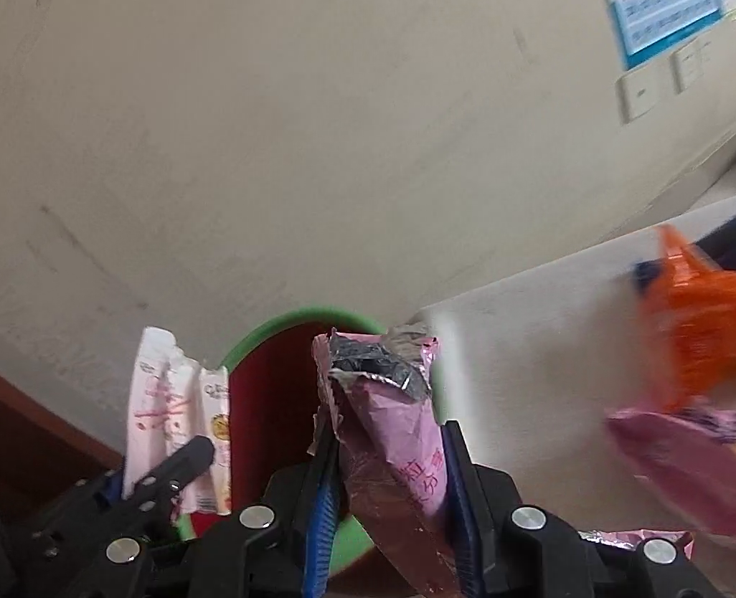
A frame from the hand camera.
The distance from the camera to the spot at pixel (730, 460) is 5.6 in.
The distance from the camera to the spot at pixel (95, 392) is 21.2 in.
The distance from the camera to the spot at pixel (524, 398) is 10.8 in.
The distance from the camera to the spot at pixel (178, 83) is 15.3 in.
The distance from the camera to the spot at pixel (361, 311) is 25.1 in.
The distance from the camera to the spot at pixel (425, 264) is 24.9 in.
